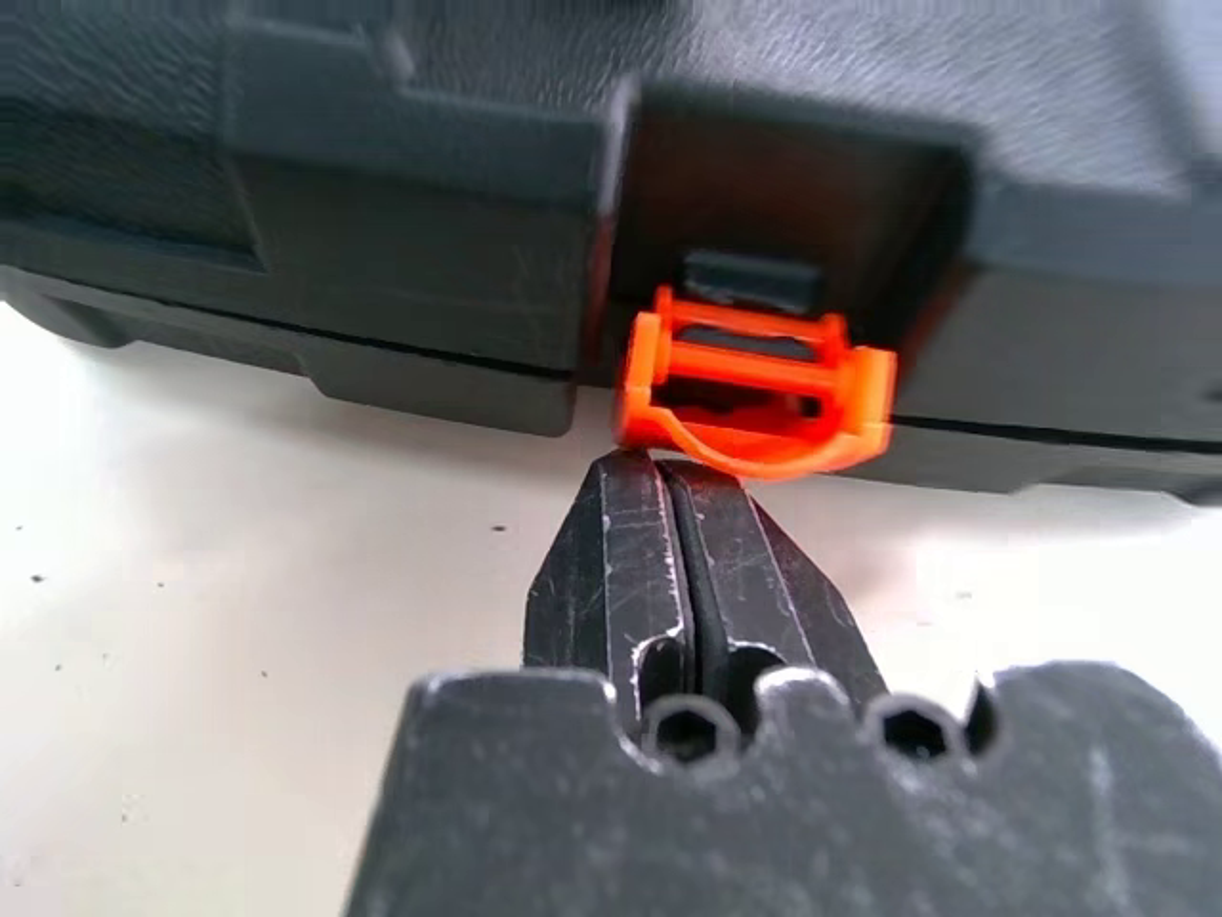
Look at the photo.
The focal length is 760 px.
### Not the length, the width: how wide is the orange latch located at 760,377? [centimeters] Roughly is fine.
2 cm

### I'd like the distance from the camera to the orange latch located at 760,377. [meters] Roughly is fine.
0.08 m

